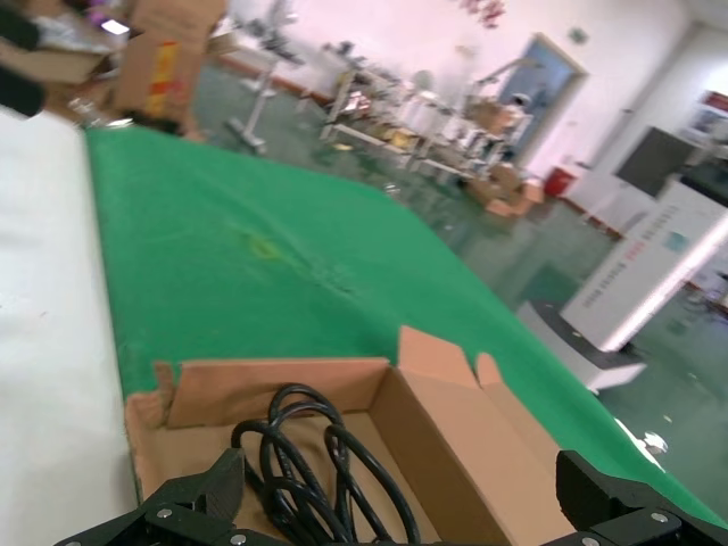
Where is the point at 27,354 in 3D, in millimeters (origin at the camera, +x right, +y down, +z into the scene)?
(-227, 53, 296)

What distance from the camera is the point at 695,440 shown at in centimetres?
241.5

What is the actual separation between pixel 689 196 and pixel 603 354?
818 mm

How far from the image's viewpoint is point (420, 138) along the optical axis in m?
4.66

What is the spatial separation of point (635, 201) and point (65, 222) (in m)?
6.70

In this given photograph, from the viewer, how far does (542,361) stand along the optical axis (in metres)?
0.63

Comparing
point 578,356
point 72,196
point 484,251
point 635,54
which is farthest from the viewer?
point 635,54

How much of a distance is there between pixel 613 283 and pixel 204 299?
2166 millimetres

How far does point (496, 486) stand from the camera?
13.11 inches

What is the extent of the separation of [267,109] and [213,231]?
3940 mm

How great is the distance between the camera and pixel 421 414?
0.35 m

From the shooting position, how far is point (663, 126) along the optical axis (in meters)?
5.70

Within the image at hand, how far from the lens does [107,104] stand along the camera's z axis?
75.88 inches

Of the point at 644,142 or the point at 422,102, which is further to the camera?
the point at 644,142

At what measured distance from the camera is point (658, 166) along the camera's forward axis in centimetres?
556.8

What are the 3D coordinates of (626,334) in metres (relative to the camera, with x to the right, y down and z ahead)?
(1.283, 0.293, 2.184)

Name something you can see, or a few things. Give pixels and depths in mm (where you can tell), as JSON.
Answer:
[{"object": "cable", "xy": [308, 466]}, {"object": "box floor", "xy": [187, 449], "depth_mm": 284}]
